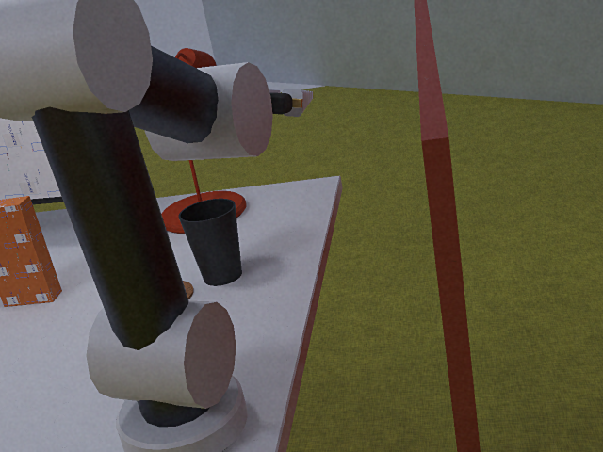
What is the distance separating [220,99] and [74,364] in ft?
1.41

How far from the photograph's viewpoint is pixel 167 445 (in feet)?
2.45

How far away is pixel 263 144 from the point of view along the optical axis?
883 millimetres

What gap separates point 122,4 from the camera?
2.045 ft

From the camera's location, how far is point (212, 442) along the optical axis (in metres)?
0.76

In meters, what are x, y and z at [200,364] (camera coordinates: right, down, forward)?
(-0.102, 0.140, 0.739)

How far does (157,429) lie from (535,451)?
1.28 meters

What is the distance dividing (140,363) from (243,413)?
0.14 metres

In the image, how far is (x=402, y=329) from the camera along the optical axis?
236.6cm

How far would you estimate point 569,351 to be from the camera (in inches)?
83.29

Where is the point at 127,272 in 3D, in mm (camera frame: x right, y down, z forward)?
(-164, 44, 691)

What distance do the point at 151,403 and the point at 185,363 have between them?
8.5cm

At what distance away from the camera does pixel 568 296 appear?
237.9 centimetres

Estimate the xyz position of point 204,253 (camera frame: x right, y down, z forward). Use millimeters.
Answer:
(-145, 42, 1102)

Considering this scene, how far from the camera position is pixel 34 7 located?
0.59m

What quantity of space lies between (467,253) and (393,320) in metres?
0.51

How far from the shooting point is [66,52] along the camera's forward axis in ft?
1.87
